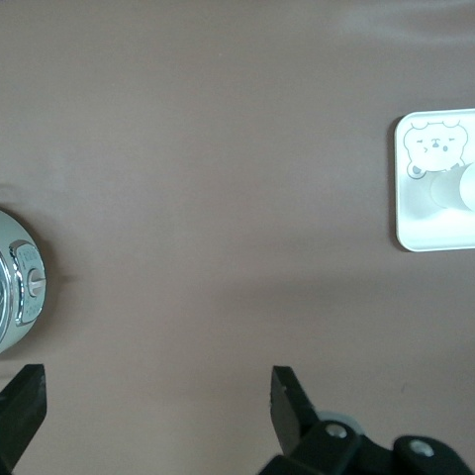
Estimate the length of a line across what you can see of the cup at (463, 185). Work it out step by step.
Actual span ~ 5.9 cm
Edges: (463, 167), (463, 209)
Span in the image = 209 - 167 = 42 px
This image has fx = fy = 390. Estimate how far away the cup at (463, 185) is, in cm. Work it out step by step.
Depth = focal length * actual span / span in the image = 390 * 5.9 / 42 = 54.8 cm
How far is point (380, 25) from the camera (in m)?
0.60
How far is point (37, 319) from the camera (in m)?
0.64
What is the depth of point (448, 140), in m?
0.61
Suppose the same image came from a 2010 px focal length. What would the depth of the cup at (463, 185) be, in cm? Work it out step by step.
Depth = focal length * actual span / span in the image = 2010 * 5.9 / 42 = 282.4 cm
